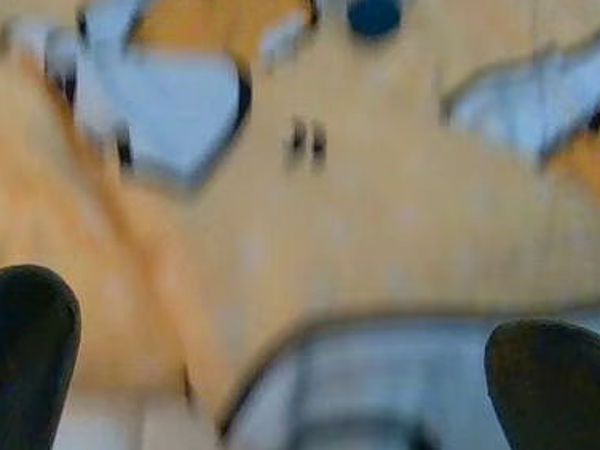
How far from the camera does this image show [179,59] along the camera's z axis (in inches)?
14.50

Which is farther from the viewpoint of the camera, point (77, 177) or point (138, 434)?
point (77, 177)

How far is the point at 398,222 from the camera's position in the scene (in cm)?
29.0

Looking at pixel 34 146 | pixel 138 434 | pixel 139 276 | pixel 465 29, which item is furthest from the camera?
pixel 465 29

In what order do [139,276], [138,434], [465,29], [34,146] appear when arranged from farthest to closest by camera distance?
[465,29] → [34,146] → [139,276] → [138,434]

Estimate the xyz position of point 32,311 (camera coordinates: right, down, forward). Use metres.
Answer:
(-0.037, 0.012, 0.087)

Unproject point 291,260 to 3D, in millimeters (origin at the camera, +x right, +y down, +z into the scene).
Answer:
(-4, 16, 275)

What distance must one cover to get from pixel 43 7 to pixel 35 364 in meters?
0.421

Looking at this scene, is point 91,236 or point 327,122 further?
point 327,122

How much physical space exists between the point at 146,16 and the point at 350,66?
0.141 meters

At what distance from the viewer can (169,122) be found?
0.326 m

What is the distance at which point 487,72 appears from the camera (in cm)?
37.0

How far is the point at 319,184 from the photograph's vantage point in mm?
304

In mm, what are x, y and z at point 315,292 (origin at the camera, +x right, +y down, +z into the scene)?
(6, 28, 266)

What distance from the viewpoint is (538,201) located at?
29.9 cm

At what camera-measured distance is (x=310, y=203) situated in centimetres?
29.6

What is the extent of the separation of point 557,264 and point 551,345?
20.4cm

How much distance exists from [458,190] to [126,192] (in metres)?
0.150

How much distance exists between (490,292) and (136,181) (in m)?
0.163

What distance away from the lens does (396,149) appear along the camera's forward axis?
0.324 metres

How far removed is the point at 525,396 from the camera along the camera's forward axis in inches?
3.82

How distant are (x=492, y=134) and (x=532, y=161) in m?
0.024

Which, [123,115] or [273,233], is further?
[123,115]
